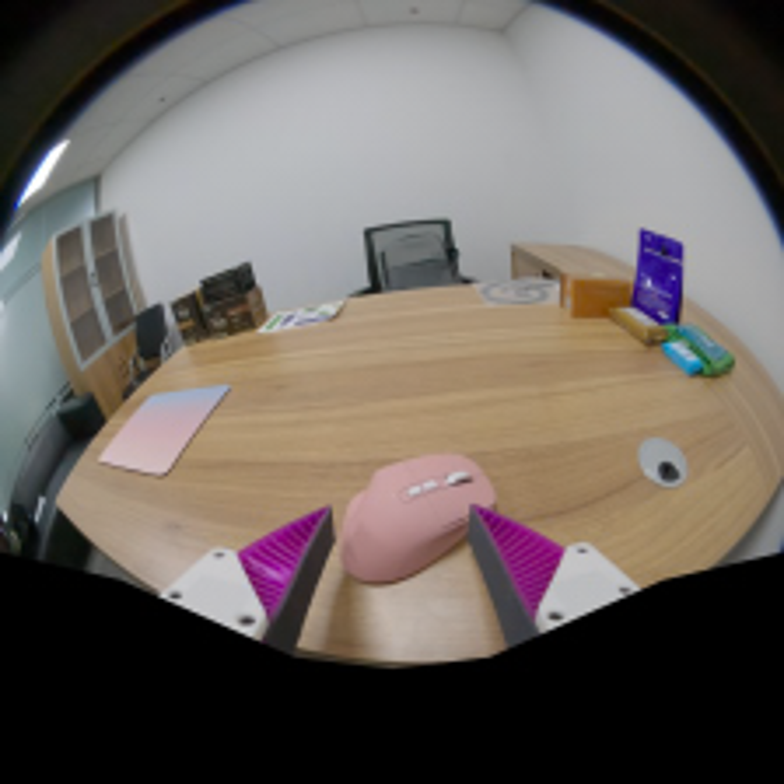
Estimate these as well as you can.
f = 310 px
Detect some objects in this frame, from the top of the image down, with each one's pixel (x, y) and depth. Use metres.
black mesh office chair: [411, 253]; 1.248 m
brown cardboard box: [579, 295]; 0.466 m
brown cardboard box: [187, 309]; 0.688 m
brown cardboard box: [232, 316]; 0.685 m
black mesh office chair: [152, 327]; 1.719 m
brown cardboard box: [190, 334]; 0.729 m
pink mouse pad: [155, 435]; 0.371 m
pink computer mouse: [411, 512]; 0.187 m

